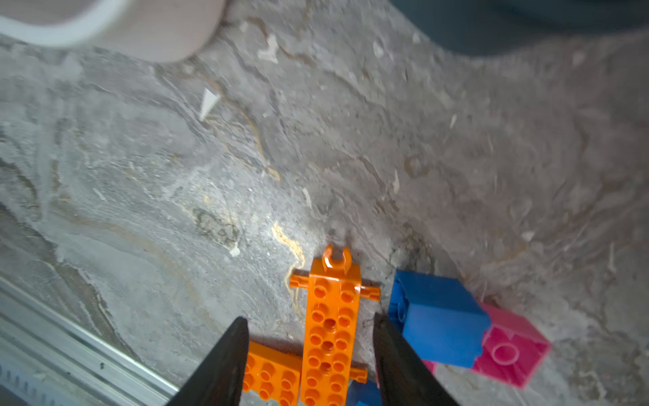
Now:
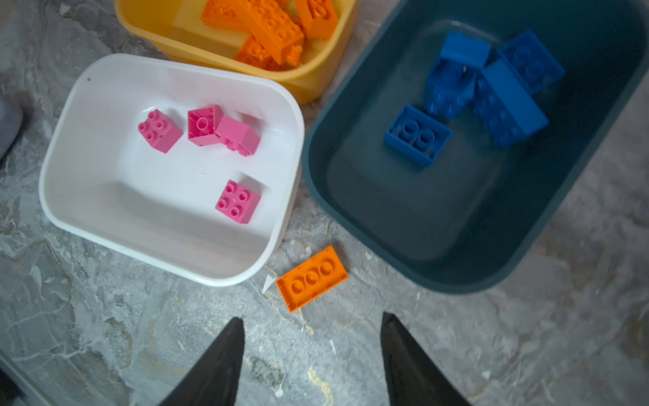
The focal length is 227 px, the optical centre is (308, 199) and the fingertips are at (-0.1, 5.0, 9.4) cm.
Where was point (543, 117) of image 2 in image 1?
out of view
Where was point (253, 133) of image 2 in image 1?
out of view
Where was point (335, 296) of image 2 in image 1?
[315, 123]
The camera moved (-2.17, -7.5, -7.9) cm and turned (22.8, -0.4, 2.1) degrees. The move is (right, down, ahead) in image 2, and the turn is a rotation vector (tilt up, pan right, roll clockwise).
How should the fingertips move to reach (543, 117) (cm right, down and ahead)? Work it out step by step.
Same point in image 1: out of view, so can't triangulate
Estimated depth: about 18.1 cm
Right of the camera: about 18.8 cm
Down from the camera: about -6.1 cm
Offset = (right, down, depth) - fingertips = (18.8, -6.1, 18.1) - (-0.1, 5.0, 9.4) = (18.9, -11.1, 8.7) cm
Would closing now pinch that exact spot? no
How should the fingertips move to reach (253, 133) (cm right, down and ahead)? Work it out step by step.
Same point in image 1: out of view, so can't triangulate
Estimated depth: about 23.5 cm
Right of the camera: about -5.7 cm
Down from the camera: about -6.4 cm
Offset = (right, down, depth) - fingertips = (-5.7, -6.4, 23.5) - (-0.1, 5.0, 9.4) = (-5.6, -11.4, 14.1) cm
Would closing now pinch that exact spot? no
